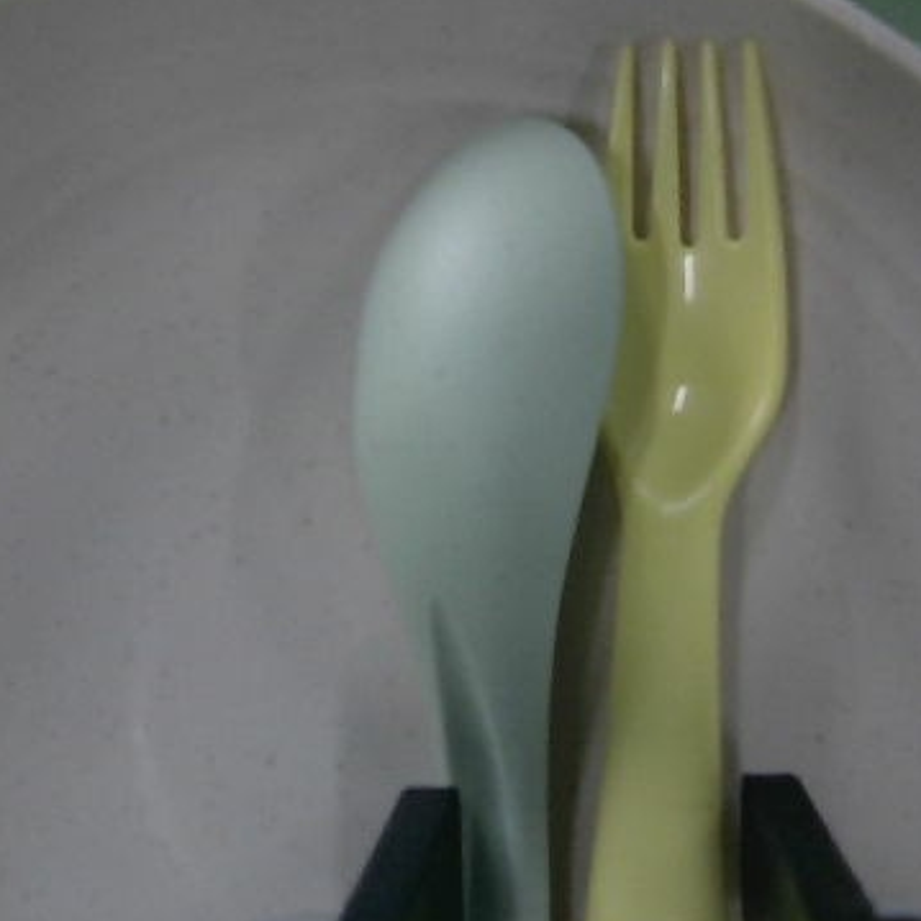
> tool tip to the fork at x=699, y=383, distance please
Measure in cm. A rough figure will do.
6 cm
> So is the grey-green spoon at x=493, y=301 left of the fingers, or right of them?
left
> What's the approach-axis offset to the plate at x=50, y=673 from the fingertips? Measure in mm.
5 mm
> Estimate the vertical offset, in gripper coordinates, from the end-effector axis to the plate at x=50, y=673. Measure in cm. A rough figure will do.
up by 2 cm
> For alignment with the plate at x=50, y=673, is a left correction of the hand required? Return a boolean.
true
